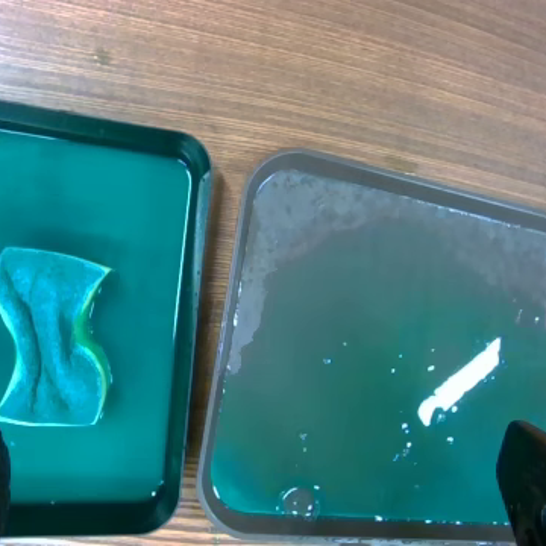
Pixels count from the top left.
Question: Which direction and how far sideways to align the fingertips with the green sponge at pixel 46,281? Report lengths in cm. No need to be exact.
Answer: 13cm left

Question: How far should the end effector advance along its axis to be level with the green sponge at pixel 46,281? Report lengths in cm. No need to be exact.
Answer: 21cm

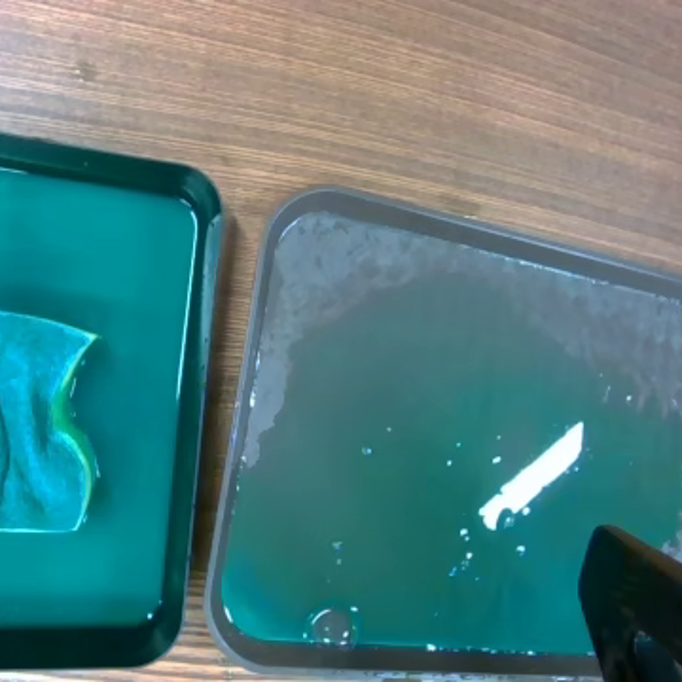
Question: Which direction and how far sideways to align the fingertips with the green sponge at pixel 16,351? Report lengths in cm. No need to be exact.
Answer: 13cm left

Question: How far should the end effector advance along its axis to be level with the green sponge at pixel 16,351? Report lengths in cm. No need to be exact.
Answer: 21cm

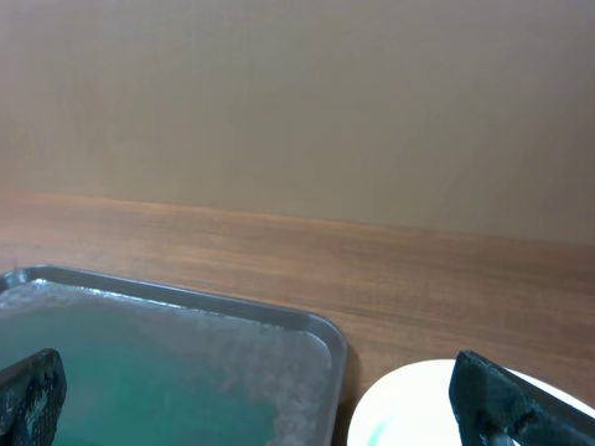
Question: Which direction and how far sideways to align the fingertips with the round white shallow plate at pixel 403,415? Report lengths in cm. No need to be exact.
Answer: 10cm right

Question: How far should the end effector advance along its axis to be level with the round white shallow plate at pixel 403,415? Report lengths in cm. No need to be exact.
Answer: 13cm

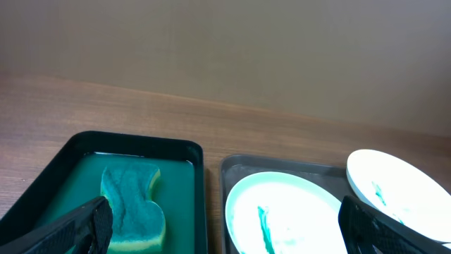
Question: Which direction and how far sideways to align the fingertips with the green sponge at pixel 129,179? Report lengths in cm. No need to be exact.
Answer: 12cm left

Question: How far should the end effector advance along its axis to be level with the green sponge at pixel 129,179? Report lengths in cm. No need to be exact.
Answer: 15cm

